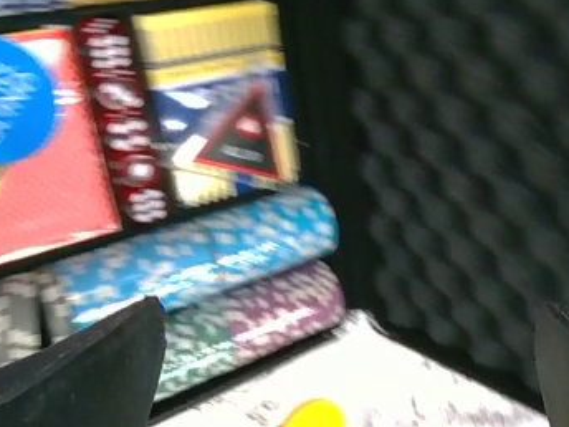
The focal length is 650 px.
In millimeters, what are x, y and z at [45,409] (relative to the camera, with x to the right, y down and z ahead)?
(-35, 29, 100)

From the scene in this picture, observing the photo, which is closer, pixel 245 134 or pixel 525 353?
pixel 525 353

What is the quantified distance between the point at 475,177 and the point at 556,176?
0.149 feet

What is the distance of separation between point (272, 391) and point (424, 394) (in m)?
0.136

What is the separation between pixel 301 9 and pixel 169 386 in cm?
19.7

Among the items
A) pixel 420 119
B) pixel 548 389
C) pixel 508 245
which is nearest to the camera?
pixel 548 389

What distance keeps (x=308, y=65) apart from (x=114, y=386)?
23.8 centimetres

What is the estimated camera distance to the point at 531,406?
29.1cm

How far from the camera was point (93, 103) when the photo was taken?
0.299m

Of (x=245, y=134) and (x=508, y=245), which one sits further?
(x=245, y=134)

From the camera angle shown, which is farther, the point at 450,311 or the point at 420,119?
the point at 450,311

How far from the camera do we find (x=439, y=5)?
0.915ft

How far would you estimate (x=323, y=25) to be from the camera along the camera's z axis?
1.083ft

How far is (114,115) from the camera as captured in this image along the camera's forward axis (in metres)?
0.304

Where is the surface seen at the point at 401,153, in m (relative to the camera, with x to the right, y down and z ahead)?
(0.060, -0.031, 0.330)

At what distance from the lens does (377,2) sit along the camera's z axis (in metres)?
0.310

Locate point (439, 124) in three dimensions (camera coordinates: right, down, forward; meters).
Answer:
(0.073, -0.042, 0.301)

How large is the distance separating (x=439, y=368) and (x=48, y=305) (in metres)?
0.303

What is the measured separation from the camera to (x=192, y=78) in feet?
1.040

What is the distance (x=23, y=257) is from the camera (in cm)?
29.8

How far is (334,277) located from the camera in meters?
0.365

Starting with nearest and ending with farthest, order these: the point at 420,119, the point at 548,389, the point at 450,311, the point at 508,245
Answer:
1. the point at 548,389
2. the point at 508,245
3. the point at 420,119
4. the point at 450,311

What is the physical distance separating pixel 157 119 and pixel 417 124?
12.3 centimetres
